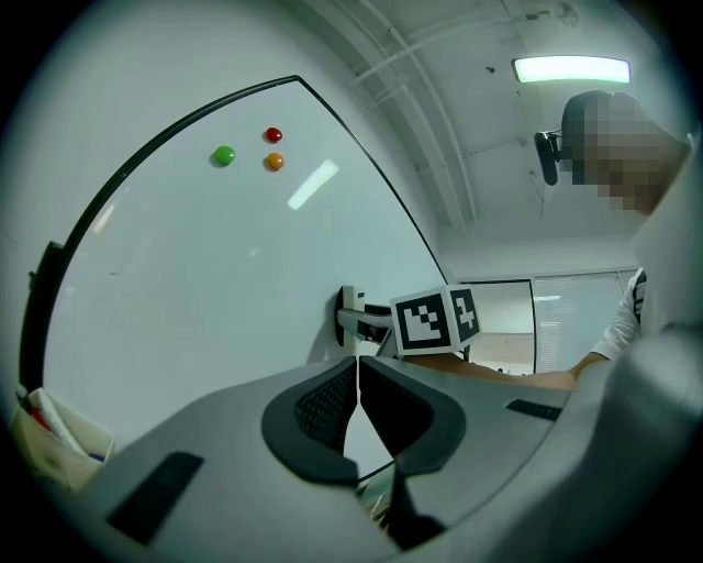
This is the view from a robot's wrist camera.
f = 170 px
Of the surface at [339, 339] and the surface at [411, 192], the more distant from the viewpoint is the surface at [411, 192].
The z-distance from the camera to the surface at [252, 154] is 0.200 m.
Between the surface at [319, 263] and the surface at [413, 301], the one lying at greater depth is the surface at [319, 263].
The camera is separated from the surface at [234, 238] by 0.188 m.
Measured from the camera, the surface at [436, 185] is 2.024 m away.
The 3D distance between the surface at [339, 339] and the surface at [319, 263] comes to 0.140 m.
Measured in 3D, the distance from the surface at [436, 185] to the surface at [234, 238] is 2.616 m.
